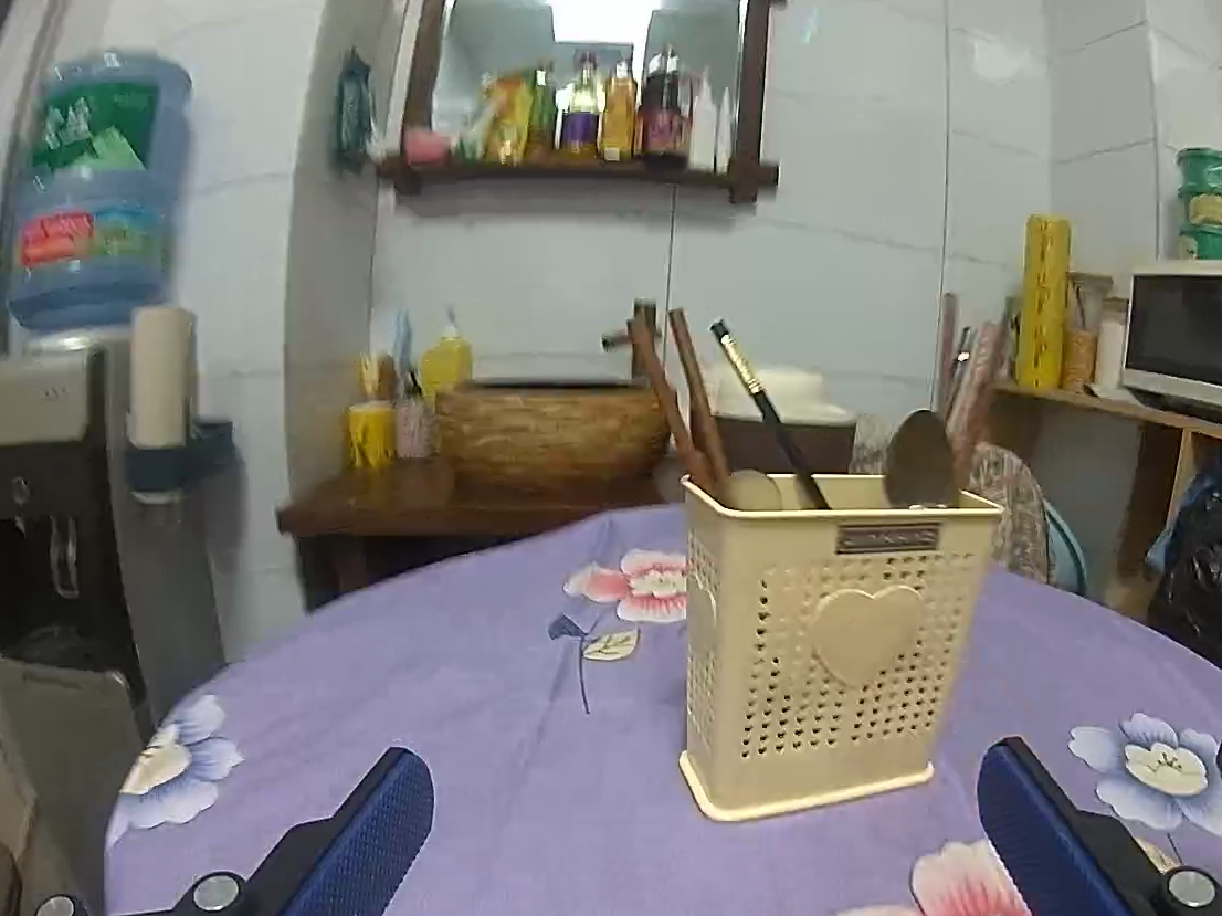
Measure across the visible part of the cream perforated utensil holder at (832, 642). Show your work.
Physical size ≈ 16.9 cm
Edges: (838, 800), (842, 477)
Apparent size = sqrt((842 - 838)^2 + (800 - 477)^2) = 323 px
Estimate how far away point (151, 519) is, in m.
0.660
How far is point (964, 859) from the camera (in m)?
0.285
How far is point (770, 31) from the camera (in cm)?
111.3
